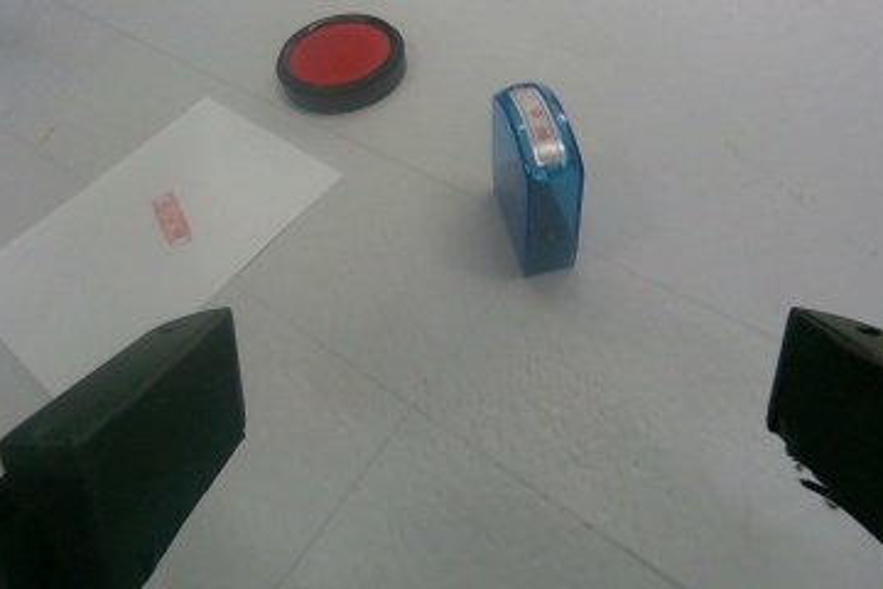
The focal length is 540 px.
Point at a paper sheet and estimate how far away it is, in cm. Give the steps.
Location: (128, 256)
Edge pixels: (8, 345), (283, 143)
Apparent size = sqrt((283 - 8)**2 + (345 - 143)**2) = 341 px
Physical size ~ 14.7 cm
Depth = focal length * physical size / apparent size = 540 * 14.7 / 341 = 23.3 cm
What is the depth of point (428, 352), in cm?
20.1
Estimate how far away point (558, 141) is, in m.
0.176
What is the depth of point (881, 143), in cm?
23.2
